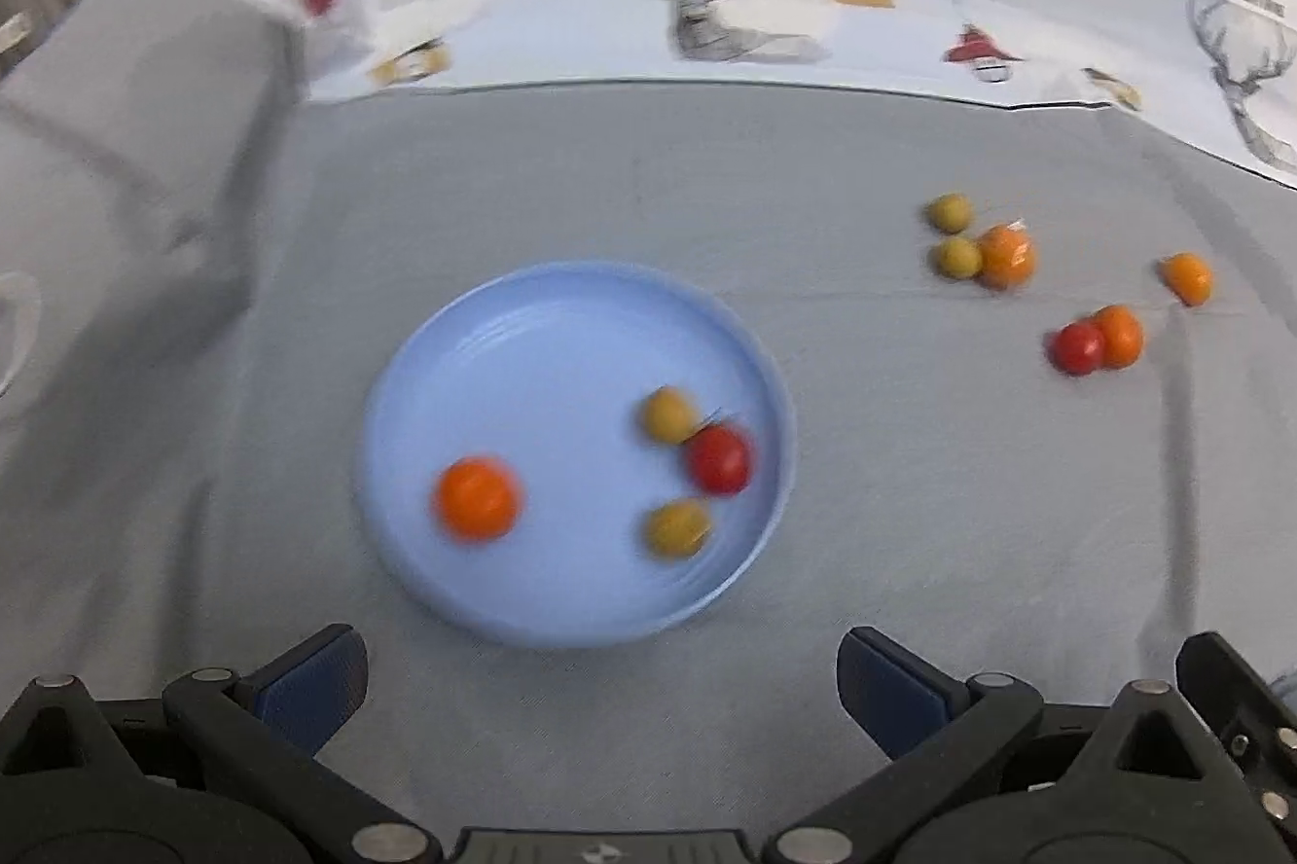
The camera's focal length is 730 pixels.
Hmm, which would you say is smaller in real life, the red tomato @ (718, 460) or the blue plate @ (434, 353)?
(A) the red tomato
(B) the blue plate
A
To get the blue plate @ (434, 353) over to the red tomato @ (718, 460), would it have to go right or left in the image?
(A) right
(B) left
A
